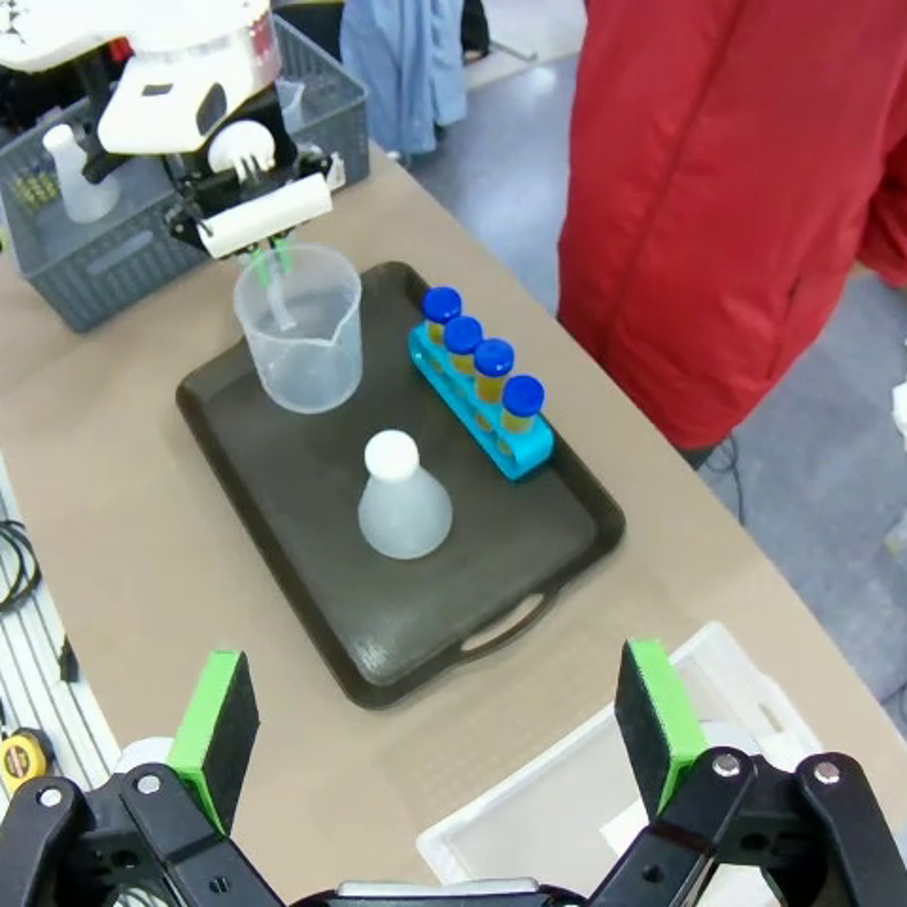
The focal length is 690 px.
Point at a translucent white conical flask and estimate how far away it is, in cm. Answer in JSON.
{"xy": [407, 514], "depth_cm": 55.2}
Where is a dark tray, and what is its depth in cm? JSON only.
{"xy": [390, 624], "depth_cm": 58.5}
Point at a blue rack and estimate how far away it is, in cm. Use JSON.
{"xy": [520, 454], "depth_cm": 58.9}
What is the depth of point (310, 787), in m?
0.53
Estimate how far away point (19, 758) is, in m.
0.63
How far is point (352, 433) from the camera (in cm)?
66.5
